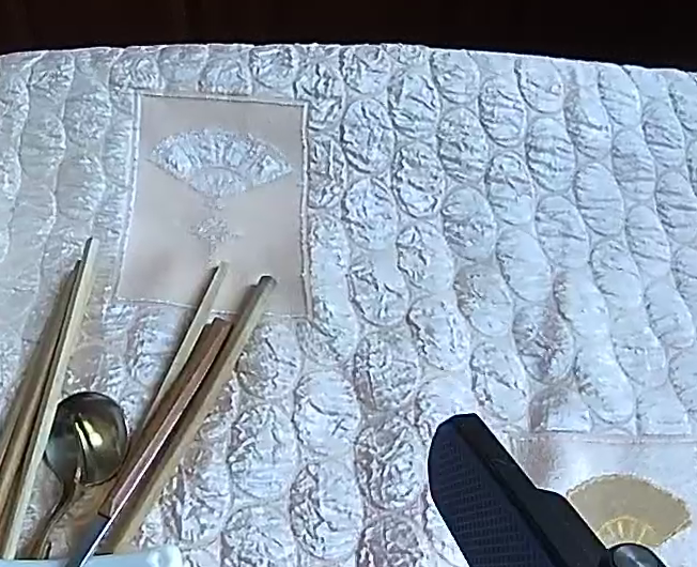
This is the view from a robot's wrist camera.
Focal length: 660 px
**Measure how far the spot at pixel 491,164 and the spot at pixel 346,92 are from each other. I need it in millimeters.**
Approximately 93 millimeters

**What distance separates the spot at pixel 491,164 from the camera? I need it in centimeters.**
Approximately 37.4 centimeters

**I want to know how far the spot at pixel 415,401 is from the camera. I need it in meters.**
Approximately 0.296 meters

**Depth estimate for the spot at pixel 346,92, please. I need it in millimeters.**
Approximately 373 millimeters

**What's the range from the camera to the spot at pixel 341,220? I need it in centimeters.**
Approximately 35.8 centimeters

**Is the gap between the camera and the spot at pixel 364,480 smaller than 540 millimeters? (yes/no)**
Yes

